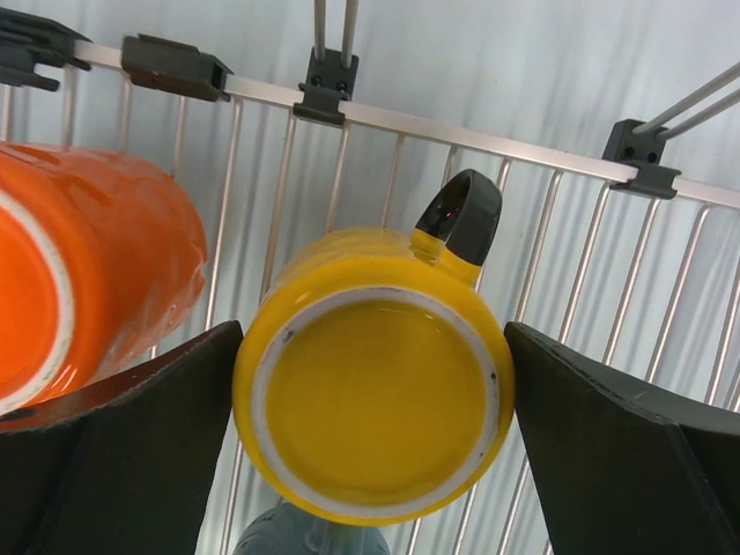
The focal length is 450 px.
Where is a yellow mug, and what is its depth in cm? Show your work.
Pixel: (376, 400)
Endpoints: (236, 362), (506, 341)
Size in pixels = sqrt((506 - 236)^2 + (362 - 341)^2) = 271 px
Actual size ≈ 7.5 cm
Depth = focal length * actual size / size in pixels = 450 * 7.5 / 271 = 12.5 cm
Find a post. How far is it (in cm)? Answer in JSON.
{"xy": [349, 35], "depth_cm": 15.3}
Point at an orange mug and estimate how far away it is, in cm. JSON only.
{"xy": [81, 266], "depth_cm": 12.0}
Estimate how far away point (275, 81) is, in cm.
22.7
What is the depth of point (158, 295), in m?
0.155
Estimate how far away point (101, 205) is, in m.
0.133
